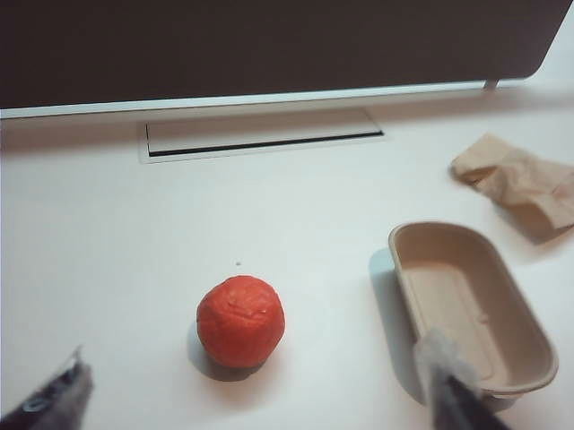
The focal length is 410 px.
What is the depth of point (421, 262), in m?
0.453
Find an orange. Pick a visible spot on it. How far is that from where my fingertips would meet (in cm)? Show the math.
Where the fingertips would meet: at (254, 379), depth ≈ 9.5 cm
Orange: at (239, 313), depth ≈ 31.2 cm
Ahead = object depth - fingertip depth = 31.2 - 9.5 = 21.7 cm
Right of the fingertips ≈ -3.3 cm
Down from the fingertips ≈ 3.7 cm
Distance = √(ahead² + right² + down²) = √(21.7² + (-3.3)² + 3.7²) = 22.3 cm
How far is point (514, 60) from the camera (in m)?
0.800
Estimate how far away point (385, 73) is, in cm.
73.6
